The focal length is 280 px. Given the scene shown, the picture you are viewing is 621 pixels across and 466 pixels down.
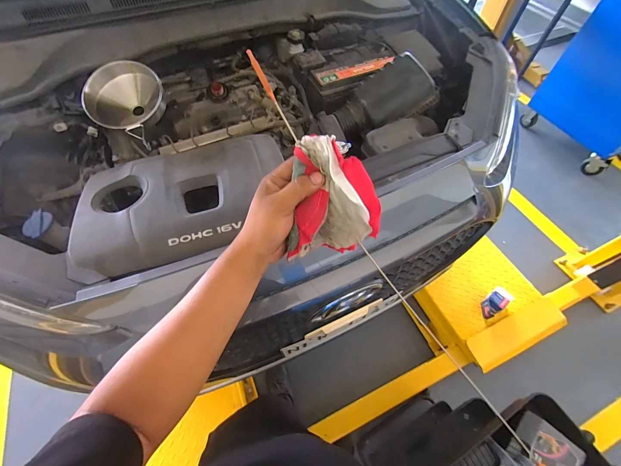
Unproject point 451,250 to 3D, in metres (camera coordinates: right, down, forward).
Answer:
(0.401, 0.050, 0.789)

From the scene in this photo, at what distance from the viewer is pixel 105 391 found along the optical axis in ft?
0.902

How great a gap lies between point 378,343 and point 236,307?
1169mm

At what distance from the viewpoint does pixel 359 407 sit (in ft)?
3.941

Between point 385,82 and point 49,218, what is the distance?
91.3 centimetres

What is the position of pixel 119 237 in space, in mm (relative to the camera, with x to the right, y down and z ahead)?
(-367, 9, 532)

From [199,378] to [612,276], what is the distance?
6.215ft

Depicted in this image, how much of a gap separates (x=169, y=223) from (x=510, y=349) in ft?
4.502

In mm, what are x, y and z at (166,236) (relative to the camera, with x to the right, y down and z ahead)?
(-284, 7, 547)

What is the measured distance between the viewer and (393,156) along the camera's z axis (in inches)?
27.72

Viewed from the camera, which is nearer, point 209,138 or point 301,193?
point 301,193

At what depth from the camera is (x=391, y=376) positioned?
1288 mm

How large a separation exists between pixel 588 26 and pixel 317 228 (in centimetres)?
258.0

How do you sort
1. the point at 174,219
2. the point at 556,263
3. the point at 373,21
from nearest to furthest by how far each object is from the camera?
1. the point at 174,219
2. the point at 373,21
3. the point at 556,263

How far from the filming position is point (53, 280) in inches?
20.28

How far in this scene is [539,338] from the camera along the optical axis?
119.1 centimetres

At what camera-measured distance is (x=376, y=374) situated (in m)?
1.291

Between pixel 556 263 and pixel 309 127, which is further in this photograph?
pixel 556 263

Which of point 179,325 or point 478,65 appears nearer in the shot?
point 179,325

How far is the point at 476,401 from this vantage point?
878mm

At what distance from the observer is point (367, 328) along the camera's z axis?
4.444ft

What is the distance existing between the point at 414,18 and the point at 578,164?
1736mm

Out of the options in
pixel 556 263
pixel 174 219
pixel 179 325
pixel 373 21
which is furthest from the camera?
pixel 556 263
